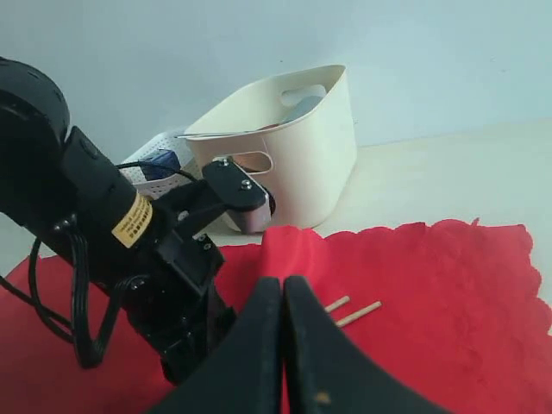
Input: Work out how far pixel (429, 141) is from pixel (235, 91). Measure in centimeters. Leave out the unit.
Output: 30.4
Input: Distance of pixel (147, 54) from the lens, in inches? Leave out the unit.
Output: 27.7
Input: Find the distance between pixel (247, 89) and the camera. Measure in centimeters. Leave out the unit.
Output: 65.3
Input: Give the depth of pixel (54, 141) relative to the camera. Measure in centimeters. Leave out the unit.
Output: 21.1
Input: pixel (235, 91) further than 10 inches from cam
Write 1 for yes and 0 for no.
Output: 1
